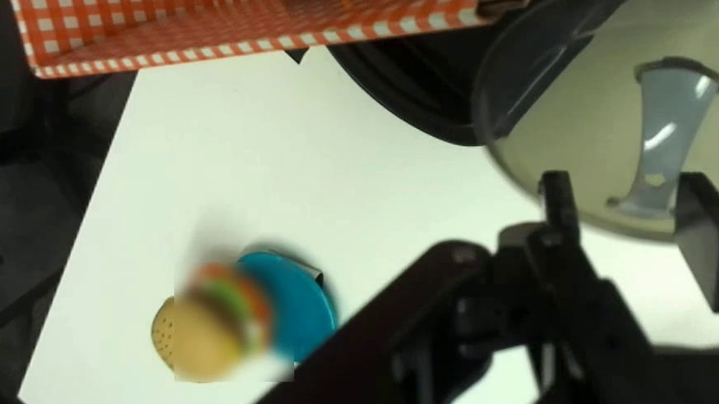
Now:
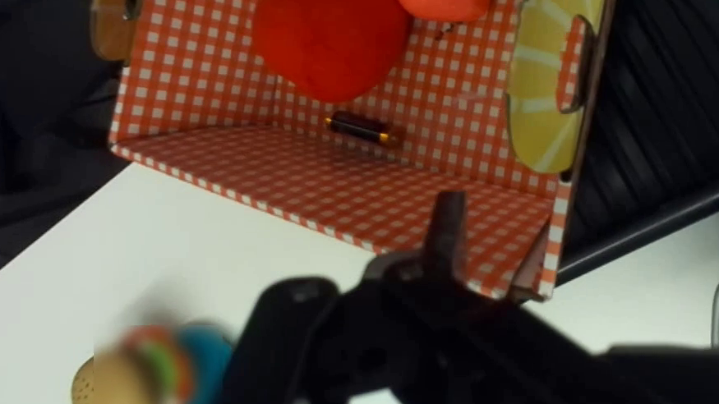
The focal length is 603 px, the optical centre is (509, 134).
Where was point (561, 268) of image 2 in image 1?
[575, 28]
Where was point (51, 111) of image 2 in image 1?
[13, 90]
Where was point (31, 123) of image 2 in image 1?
[4, 111]
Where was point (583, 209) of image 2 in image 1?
out of view
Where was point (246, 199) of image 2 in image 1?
[172, 56]
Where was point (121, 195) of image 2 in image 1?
[127, 154]
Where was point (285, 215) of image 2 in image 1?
[216, 53]
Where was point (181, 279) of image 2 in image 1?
[217, 213]
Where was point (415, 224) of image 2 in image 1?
[365, 8]
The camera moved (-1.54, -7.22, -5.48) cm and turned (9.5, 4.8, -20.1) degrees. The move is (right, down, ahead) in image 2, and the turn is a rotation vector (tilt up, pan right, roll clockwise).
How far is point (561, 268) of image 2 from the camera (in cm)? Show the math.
In image 1: (575, 28)
Lens distortion: small
With the camera's turn undone = (575, 28) rotated by (-9.5, -4.8, 20.1) degrees = (539, 147)
Parallax in y = 147 - 268 = -121 px
Pixels from centre = 147 - 134 = 13 px
Depth = (focal length * move down - pixels from centre * move ahead) / parallax = (603 * (-7.22) - 13 * (-5.48)) / (-121) = (-4353.66 - (-71.24)) / (-121) = -4282.42 / (-121) = 35.4 cm
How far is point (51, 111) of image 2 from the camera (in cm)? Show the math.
In image 1: (13, 90)
Lens distortion: small
With the camera's turn undone = (13, 90) rotated by (-9.5, -4.8, 20.1) degrees = (-33, 3)
Parallax in y = 3 - 111 = -108 px
Pixels from centre = 3 - 134 = -131 px
Depth = (focal length * move down - pixels from centre * move ahead) / parallax = (603 * (-7.22) - (-131) * (-5.48)) / (-108) = (-4353.66 - 717.88) / (-108) = -5071.54 / (-108) = 47.0 cm
